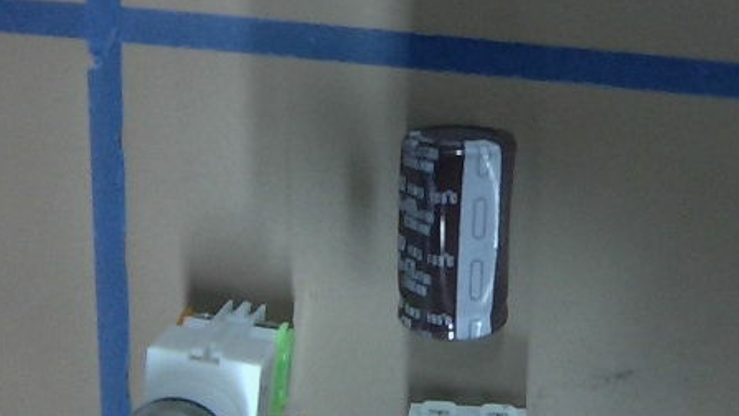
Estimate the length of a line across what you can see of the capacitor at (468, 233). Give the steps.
True size ≈ 2.8 cm
Endpoints: (398, 230), (507, 235)
Size in the image = √((507 − 398)² + (235 − 230)²) = 109 px
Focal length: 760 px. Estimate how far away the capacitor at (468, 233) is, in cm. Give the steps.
Depth = focal length × true size ÷ size in the image = 760 × 2.8 ÷ 109 = 19.5 cm
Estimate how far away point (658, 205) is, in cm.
21.7
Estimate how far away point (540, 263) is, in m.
0.223
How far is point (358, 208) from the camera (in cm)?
22.2
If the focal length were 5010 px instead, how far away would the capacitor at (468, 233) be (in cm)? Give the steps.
Depth = focal length × true size ÷ size in the image = 5010 × 2.8 ÷ 109 = 128.7 cm
